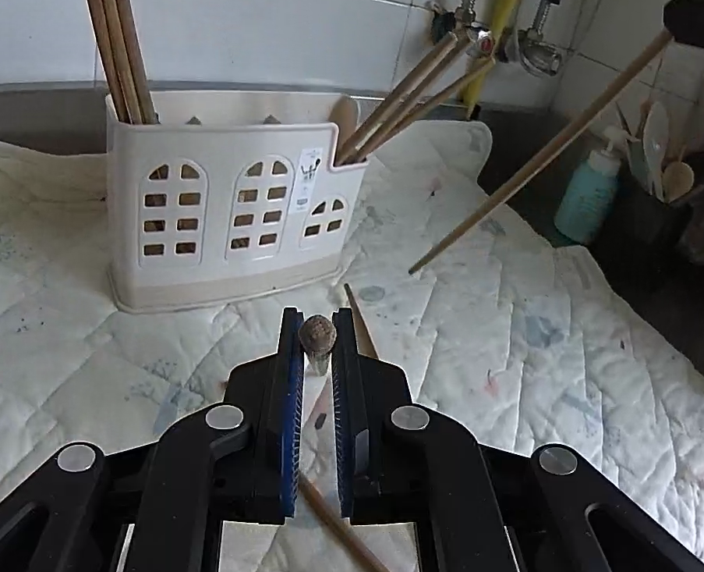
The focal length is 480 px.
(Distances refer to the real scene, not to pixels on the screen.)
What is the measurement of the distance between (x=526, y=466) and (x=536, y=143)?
71.0cm

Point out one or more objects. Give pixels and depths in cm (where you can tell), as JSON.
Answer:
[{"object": "wooden chopstick", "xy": [317, 335]}, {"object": "teal bottle", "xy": [589, 197], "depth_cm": 57.4}, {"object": "white plastic utensil holder", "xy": [230, 204], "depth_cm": 30.6}, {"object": "thin wooden stick", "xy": [360, 321]}]

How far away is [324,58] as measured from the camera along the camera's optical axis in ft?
1.534

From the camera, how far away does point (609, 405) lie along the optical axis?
1.157 feet

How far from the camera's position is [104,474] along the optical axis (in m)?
0.067

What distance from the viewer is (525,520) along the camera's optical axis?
7.2 centimetres

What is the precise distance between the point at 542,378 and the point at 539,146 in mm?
465

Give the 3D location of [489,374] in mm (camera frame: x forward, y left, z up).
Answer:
(358, -106, -71)

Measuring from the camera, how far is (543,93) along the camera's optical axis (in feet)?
2.175

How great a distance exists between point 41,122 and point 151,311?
20.4 cm

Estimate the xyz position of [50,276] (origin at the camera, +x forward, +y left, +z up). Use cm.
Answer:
(31.6, 22.9, -0.1)

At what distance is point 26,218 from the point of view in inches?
13.97

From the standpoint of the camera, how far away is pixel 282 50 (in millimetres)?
438

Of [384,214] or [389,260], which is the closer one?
[389,260]

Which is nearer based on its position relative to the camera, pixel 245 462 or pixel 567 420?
pixel 245 462

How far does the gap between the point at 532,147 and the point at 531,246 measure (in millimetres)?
236

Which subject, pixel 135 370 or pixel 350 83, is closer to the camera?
pixel 135 370

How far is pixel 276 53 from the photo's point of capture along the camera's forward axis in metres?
0.437
